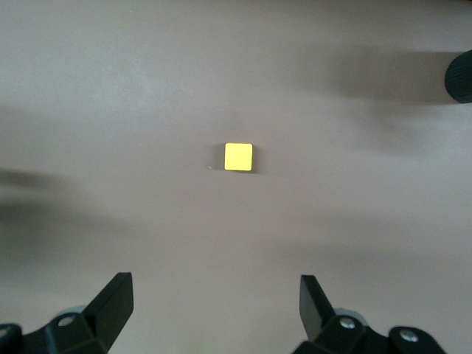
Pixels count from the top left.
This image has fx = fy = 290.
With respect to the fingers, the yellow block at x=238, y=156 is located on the right.
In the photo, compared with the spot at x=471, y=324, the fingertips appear higher.
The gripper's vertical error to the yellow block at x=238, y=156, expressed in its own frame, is 5.6 centimeters up.
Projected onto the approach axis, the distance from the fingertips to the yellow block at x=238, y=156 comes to 37.4 centimeters.
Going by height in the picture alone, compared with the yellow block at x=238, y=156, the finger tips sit lower.
